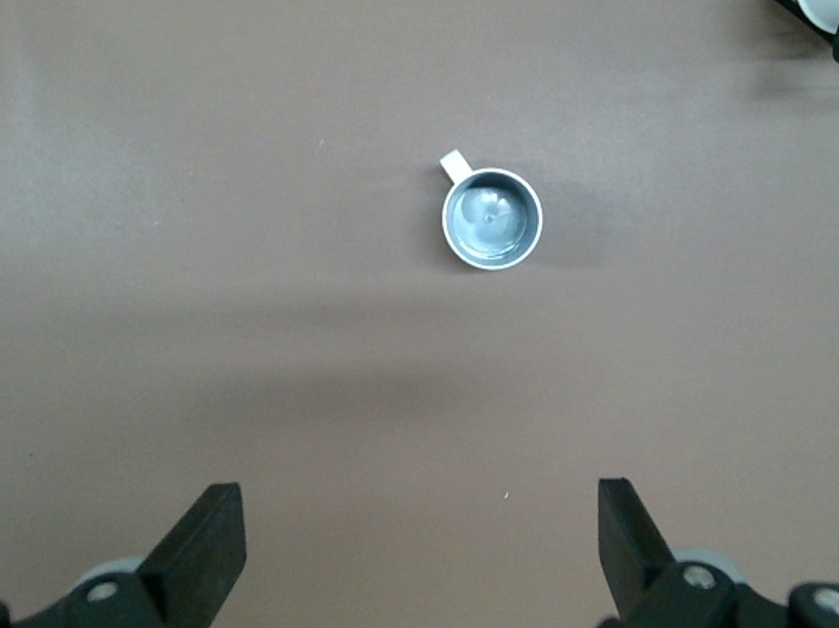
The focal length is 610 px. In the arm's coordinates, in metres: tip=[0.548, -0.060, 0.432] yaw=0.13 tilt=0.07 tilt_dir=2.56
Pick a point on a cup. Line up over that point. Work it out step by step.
Cup: at (492, 211)
Where the gripper would land: (470, 297)
Offset right in the image ~ 0.023 m
Offset up in the image ~ 0.084 m
Image right, in the arm's axes = (cos(yaw), sin(yaw)) = (cos(0.13), sin(0.13)) = (0.992, 0.130)
Image up, in the arm's axes = (-sin(yaw), cos(yaw)) = (-0.130, 0.992)
Move = offset right * image right + offset up * image up = 0.023 * (0.992, 0.130) + 0.084 * (-0.130, 0.992) = (0.012, 0.086) m
New position = tip + move = (0.548, -0.060) + (0.012, 0.086) = (0.560, 0.026) m
Length of the move = sqrt(0.012**2 + 0.086**2) = 0.087 m
Already lined up (within 0.02 m)? 0.087 >= 0.02, so no
